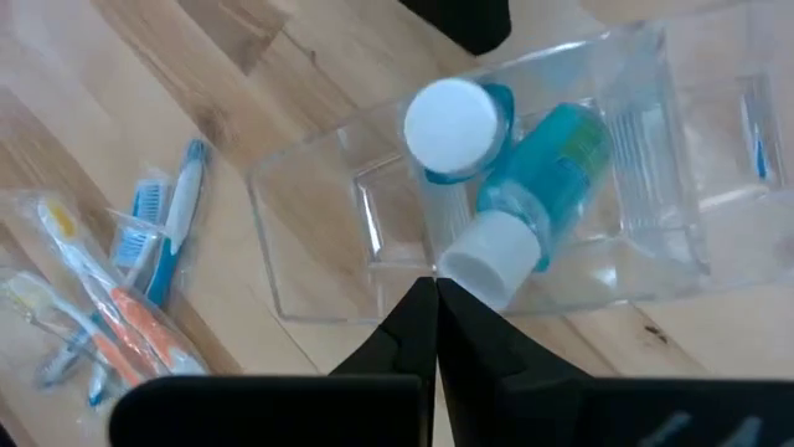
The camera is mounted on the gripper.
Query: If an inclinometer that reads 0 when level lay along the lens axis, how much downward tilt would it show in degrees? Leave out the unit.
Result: 71
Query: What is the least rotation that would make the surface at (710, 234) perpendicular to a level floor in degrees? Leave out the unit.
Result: 90
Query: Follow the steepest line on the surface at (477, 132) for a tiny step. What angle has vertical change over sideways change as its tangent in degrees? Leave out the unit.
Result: 6
